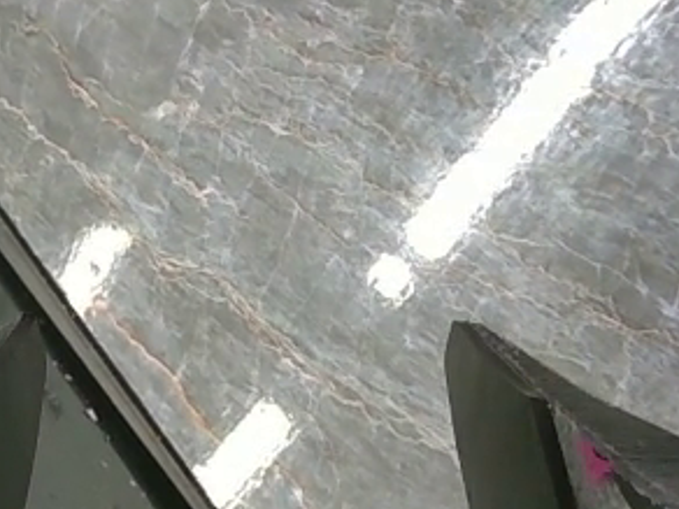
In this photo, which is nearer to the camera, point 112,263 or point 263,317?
point 263,317

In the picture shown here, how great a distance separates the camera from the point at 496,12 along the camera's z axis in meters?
0.232

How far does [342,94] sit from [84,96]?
107 millimetres

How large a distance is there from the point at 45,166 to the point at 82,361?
0.074 metres

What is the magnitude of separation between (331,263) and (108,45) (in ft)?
0.372

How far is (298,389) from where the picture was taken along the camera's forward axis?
28.0cm

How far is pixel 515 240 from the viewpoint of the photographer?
0.237m

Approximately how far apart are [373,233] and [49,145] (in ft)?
0.457

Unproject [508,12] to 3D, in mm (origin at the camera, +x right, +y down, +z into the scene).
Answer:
(42, -61, 230)

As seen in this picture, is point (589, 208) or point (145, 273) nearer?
point (589, 208)

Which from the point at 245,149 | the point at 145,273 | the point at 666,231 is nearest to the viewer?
the point at 666,231

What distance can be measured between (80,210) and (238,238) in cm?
7.3

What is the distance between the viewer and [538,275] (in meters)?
0.235

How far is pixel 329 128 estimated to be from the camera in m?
0.263

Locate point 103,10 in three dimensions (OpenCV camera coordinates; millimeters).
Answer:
(-81, -84, 304)

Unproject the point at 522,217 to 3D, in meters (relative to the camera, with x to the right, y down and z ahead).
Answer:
(0.046, -0.010, 0.235)

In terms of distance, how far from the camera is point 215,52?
11.06 inches

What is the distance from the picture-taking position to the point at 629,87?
0.218 m

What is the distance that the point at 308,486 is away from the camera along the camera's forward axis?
0.282 metres

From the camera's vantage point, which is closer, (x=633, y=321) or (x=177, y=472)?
(x=633, y=321)

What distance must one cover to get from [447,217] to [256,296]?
0.229 ft

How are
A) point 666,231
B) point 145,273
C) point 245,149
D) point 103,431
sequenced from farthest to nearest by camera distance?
point 103,431, point 145,273, point 245,149, point 666,231

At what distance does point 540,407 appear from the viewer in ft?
0.356
